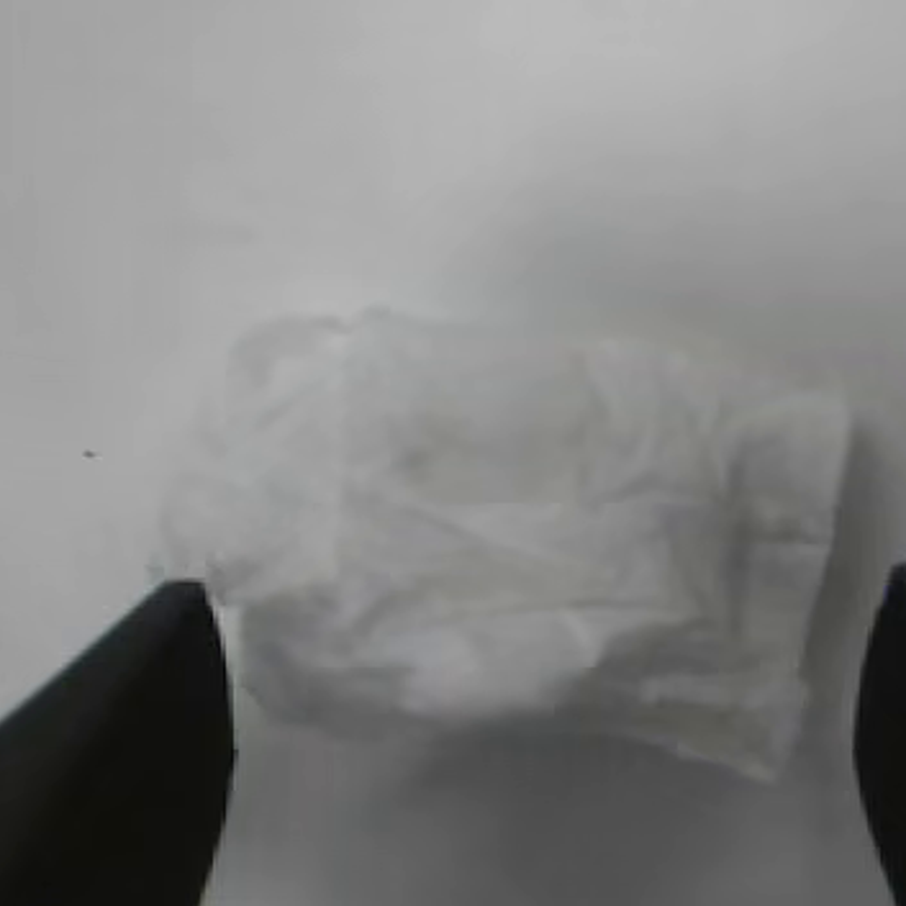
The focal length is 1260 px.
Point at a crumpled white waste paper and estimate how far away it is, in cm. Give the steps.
Location: (519, 524)
Edges: (174, 490), (822, 576)
Size in the image = √((822 - 174)² + (576 - 490)²) = 654 px
True size ≈ 7.2 cm
Distance = focal length × true size / size in the image = 1260 × 7.2 / 654 = 13.9 cm
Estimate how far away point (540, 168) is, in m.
0.141
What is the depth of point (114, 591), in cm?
15.6
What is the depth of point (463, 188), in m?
0.143
